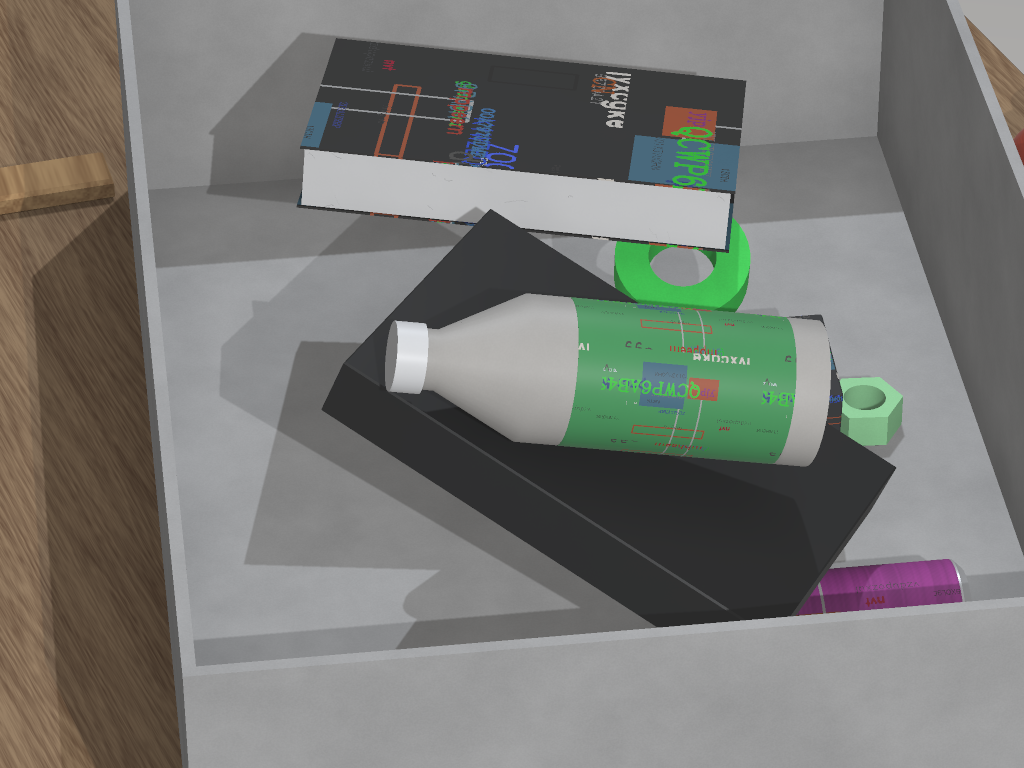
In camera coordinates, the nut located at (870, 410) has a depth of 2.09m.
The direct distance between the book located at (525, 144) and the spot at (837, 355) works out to 0.22m.
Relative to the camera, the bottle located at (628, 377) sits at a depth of 1.84m.
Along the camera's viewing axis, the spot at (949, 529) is 2.04m out.
